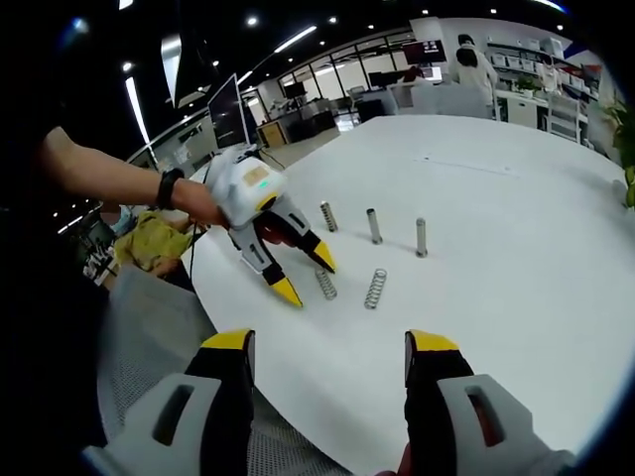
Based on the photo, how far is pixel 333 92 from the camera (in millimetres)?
4741

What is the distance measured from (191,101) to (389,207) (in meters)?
6.363

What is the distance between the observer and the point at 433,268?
24.9cm

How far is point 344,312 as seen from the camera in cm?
24.7

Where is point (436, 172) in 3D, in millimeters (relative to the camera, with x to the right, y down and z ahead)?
(251, -160, 417)

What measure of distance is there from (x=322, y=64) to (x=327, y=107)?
1.493m

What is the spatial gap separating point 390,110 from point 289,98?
2.413 metres

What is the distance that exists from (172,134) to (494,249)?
6.549m

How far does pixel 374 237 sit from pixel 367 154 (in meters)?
0.406

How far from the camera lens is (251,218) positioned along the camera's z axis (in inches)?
8.97

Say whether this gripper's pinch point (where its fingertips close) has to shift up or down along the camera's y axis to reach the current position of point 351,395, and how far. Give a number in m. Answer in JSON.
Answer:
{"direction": "down", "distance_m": 0.092}

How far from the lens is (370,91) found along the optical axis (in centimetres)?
390.9

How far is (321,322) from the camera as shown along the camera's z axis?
0.246m

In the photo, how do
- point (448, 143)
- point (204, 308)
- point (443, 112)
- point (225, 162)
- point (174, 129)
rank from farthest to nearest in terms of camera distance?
point (174, 129) → point (443, 112) → point (448, 143) → point (204, 308) → point (225, 162)

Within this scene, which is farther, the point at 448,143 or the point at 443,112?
the point at 443,112

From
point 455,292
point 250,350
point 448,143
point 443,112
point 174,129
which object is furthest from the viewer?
point 174,129

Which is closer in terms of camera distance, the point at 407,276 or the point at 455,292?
the point at 455,292

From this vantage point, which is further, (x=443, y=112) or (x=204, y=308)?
(x=443, y=112)

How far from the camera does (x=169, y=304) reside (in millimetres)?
314

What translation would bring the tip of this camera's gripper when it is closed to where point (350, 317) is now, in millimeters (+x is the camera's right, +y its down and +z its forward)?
(25, 29, 114)

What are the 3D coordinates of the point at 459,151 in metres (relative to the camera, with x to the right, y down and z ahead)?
(0.374, -0.255, 0.464)

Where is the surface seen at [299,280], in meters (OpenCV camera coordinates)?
(-0.041, 0.058, 0.312)

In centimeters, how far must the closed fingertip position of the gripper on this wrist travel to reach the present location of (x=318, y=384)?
11.0

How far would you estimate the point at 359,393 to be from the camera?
0.168 meters

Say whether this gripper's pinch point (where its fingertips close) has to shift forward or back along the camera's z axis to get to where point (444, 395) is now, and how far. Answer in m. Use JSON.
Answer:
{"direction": "back", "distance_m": 0.081}

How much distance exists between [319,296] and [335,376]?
11.4 centimetres

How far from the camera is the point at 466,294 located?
8.01 inches
